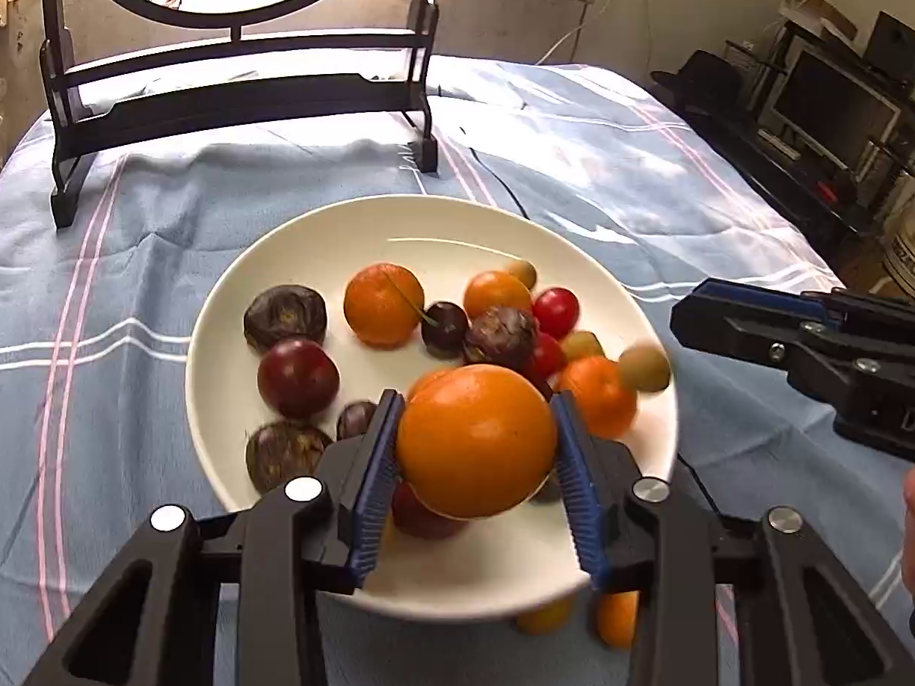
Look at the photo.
**Would a left-to-right scan of this photo reach the small orange seen at (383, 300) before the tomato seen at (557, 309)?**
yes

**If the small orange seen at (383, 300) were slid straight toward the tomato seen at (557, 309), would it move left or right across the image?**
right

**Working up from the photo's lower edge, would the large orange seen at (478, 431) be met sooner than the small orange seen at (383, 300)?**
yes

